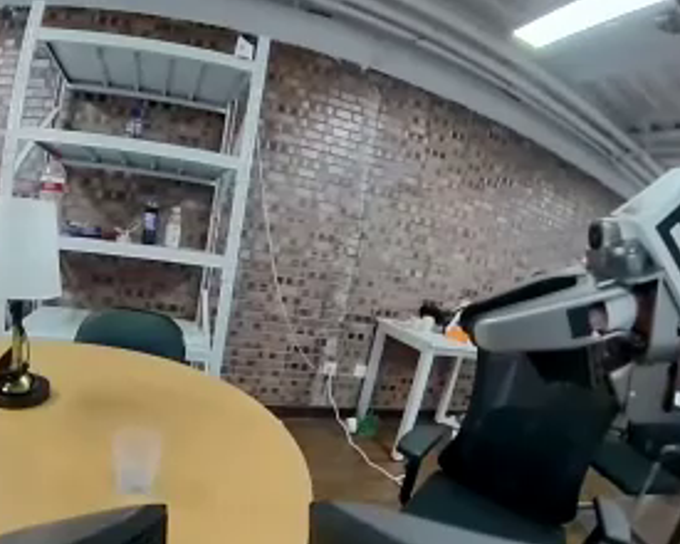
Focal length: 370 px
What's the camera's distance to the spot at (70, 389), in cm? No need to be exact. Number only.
61

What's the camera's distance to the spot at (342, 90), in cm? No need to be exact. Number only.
245

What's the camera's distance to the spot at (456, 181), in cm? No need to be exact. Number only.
294

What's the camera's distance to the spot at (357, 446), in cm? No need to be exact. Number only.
239

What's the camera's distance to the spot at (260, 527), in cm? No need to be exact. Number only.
40

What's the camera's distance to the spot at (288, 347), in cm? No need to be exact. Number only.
244

